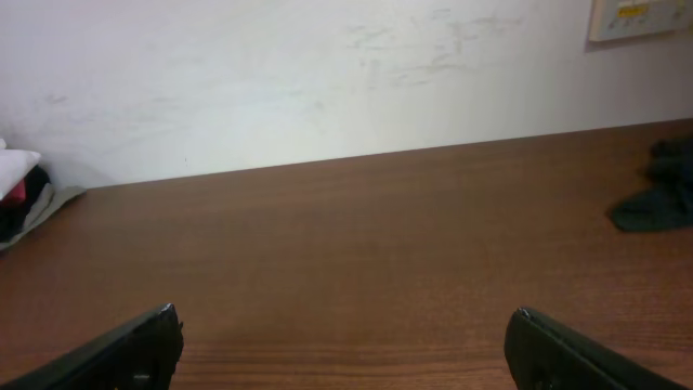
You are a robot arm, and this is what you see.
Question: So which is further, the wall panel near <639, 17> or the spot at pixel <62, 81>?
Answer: spot at pixel <62, 81>

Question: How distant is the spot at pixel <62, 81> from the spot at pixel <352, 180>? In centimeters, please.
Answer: 51.9

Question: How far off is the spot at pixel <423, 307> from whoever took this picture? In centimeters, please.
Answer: 31.3

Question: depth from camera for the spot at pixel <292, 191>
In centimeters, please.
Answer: 54.9

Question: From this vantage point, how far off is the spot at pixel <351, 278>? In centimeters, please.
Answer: 35.9

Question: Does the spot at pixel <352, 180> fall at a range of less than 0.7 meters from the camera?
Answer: yep

